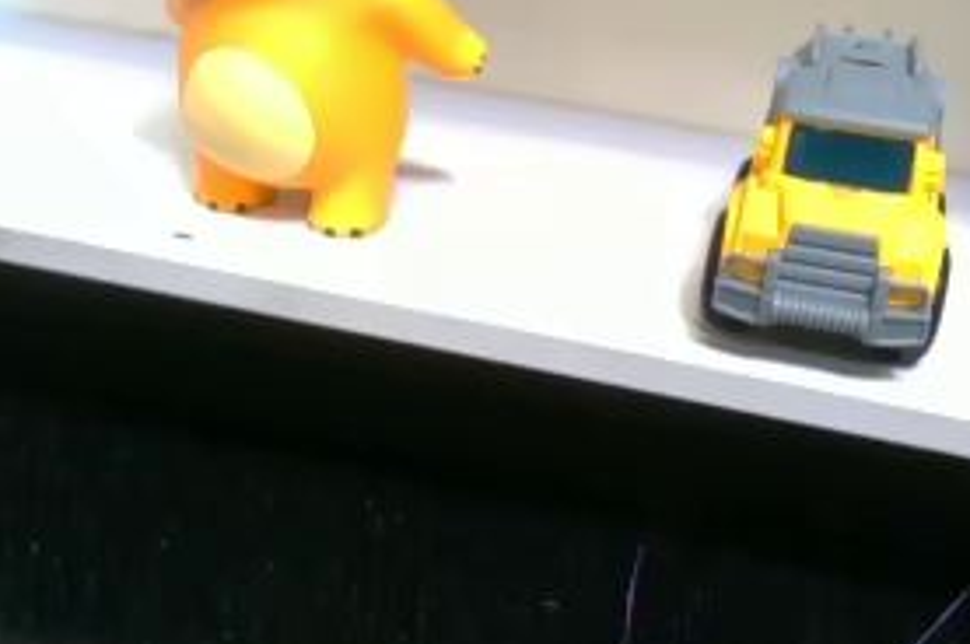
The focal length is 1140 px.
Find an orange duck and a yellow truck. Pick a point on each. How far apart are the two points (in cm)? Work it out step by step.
Orange duck: at (288, 33), depth ~ 30.5 cm
Yellow truck: at (845, 194), depth ~ 28.7 cm
Difference across the image ~ 15.5 cm
Depth difference = 30.5 - 28.7 = 1.8 cm
Distance = sqrt(difference across the image**2 + depth difference**2) = sqrt(15.5**2 + 1.8**2) = 15.6 cm
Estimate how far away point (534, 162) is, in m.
0.408
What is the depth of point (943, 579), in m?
0.391
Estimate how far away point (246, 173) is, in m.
0.329
